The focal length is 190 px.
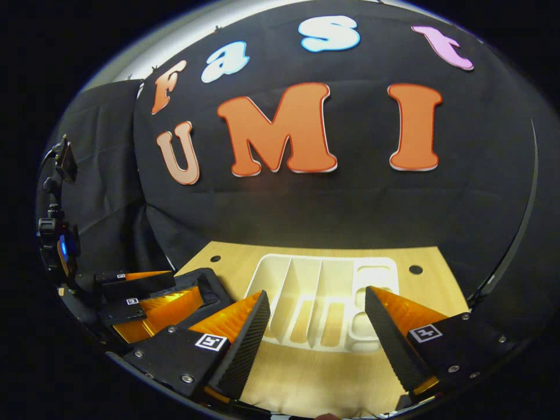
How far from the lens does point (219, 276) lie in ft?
2.174

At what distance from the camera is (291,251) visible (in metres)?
0.736

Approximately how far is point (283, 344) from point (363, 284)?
25.6cm

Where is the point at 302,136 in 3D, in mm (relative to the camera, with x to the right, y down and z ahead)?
(57, -234, 484)

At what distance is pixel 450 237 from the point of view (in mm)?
480

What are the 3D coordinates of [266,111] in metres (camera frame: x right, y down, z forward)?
(-0.049, -0.325, 0.476)

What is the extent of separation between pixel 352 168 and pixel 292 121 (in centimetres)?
22.7

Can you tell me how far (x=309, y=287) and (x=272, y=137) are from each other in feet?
1.654

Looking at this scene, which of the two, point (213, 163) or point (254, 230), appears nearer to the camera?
point (213, 163)

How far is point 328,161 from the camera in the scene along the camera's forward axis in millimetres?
504

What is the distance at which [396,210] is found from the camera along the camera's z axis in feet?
1.695

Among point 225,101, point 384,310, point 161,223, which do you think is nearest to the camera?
point 384,310

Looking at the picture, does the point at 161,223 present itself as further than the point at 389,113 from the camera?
Yes

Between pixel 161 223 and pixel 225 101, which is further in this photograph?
pixel 161 223

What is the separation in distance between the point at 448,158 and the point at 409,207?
226 millimetres

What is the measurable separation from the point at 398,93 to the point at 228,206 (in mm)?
731

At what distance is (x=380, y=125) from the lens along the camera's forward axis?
0.394 meters

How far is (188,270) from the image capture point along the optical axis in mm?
720

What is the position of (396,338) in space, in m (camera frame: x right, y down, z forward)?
(0.058, 0.079, 0.062)

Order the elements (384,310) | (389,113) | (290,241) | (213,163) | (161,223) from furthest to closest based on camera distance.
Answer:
(161,223)
(290,241)
(213,163)
(389,113)
(384,310)

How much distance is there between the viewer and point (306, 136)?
1.579ft

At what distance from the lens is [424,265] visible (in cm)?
47.2

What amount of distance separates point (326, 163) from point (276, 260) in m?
0.337
